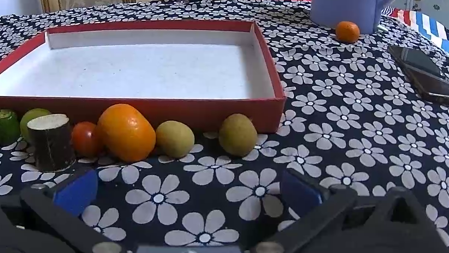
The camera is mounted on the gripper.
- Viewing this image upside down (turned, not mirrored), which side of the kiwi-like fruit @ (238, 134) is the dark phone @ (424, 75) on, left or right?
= left
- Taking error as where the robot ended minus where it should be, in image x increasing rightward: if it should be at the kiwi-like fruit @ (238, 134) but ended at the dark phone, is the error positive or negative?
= positive
